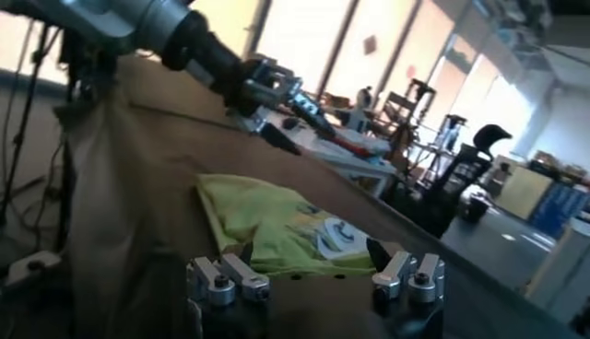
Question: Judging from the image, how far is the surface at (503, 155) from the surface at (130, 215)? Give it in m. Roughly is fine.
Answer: Roughly 7.85 metres.

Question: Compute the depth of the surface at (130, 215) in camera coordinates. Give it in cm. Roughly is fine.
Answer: Roughly 34 centimetres.

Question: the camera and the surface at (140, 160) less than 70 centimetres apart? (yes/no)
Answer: Yes.

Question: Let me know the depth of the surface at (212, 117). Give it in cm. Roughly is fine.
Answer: Roughly 92 centimetres.

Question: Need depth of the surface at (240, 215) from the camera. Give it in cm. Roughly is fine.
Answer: Roughly 39 centimetres.

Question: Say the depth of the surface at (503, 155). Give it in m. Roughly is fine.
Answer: Roughly 6.59 metres.

